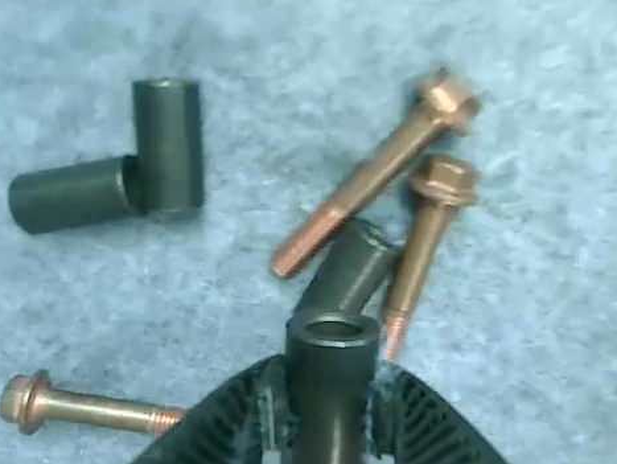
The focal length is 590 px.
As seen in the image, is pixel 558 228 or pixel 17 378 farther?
pixel 17 378

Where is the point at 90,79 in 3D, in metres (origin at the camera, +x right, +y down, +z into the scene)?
(-0.061, -0.043, 0.178)

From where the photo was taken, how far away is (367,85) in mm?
168

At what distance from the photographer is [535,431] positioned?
7.46 inches

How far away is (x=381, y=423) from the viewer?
0.113m

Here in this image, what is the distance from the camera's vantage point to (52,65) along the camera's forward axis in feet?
0.584

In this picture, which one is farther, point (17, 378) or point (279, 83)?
point (17, 378)

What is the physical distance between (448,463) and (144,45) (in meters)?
0.137

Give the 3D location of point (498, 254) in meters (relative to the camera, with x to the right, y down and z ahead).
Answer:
(0.057, 0.007, 0.176)

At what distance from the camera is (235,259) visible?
0.614ft

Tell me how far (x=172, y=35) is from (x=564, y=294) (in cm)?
13.6

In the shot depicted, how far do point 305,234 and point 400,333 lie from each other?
0.042 metres

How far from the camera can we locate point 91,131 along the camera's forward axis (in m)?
0.182

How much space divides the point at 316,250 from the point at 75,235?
75 millimetres

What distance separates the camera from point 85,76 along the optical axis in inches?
7.00

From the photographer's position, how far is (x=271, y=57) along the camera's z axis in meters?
0.170

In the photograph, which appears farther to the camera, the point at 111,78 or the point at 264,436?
the point at 111,78

